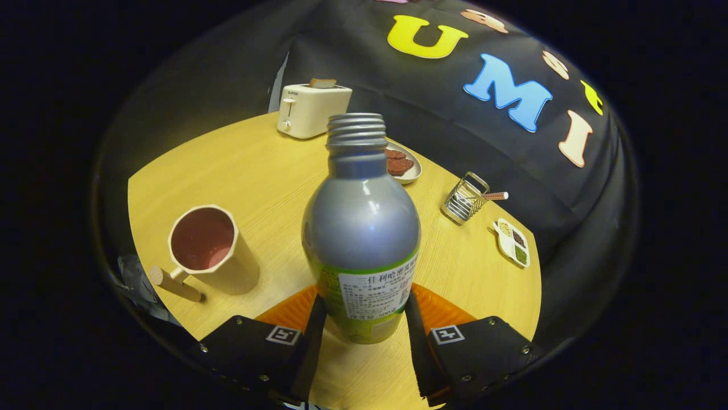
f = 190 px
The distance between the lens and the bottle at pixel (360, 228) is 0.074 meters.
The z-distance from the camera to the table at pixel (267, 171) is 0.353 meters.
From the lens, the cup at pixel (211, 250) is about 0.190 meters away.
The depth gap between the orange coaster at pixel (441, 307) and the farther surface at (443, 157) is 0.570 meters.
